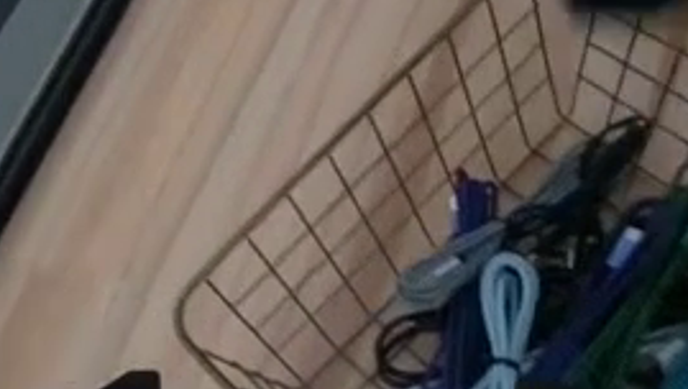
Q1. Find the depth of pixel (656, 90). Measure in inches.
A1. About 20.8 inches

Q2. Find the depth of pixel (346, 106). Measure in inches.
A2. About 22.3 inches

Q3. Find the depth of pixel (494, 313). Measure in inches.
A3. About 17.1 inches

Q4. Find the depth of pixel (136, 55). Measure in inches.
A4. About 24.6 inches

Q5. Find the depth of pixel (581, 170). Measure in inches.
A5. About 20.1 inches

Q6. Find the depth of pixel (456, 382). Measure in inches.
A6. About 16.7 inches

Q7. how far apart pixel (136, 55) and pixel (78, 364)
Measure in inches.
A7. About 9.5 inches

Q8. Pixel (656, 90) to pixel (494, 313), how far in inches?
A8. About 7.5 inches

